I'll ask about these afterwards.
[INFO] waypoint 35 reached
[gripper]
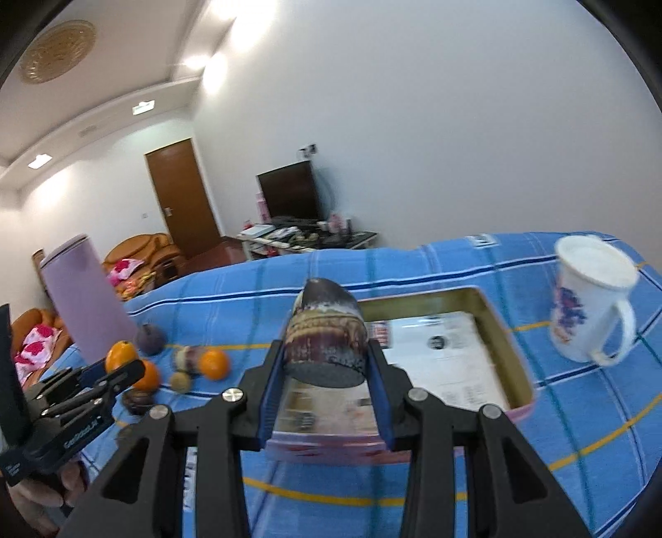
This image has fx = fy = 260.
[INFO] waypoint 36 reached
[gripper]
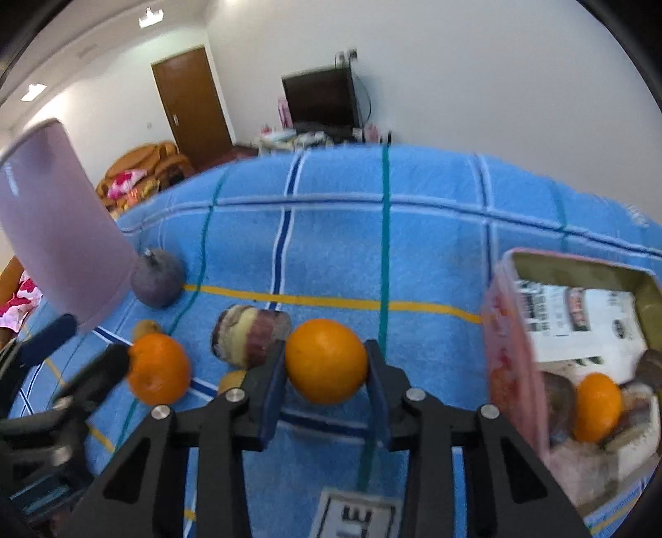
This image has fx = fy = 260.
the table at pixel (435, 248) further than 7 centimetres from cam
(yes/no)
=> yes
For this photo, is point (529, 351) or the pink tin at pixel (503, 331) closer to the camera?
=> point (529, 351)
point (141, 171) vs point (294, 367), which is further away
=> point (141, 171)
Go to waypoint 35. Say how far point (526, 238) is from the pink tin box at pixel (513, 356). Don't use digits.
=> twenty centimetres
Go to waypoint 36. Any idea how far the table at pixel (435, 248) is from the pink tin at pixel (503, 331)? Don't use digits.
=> eight centimetres
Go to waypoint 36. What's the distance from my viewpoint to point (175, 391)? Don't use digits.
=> twelve centimetres
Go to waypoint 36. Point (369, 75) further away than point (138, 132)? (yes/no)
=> no
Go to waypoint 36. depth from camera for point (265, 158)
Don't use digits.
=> twenty-three centimetres
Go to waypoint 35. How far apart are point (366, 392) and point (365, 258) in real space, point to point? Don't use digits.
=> seventeen centimetres
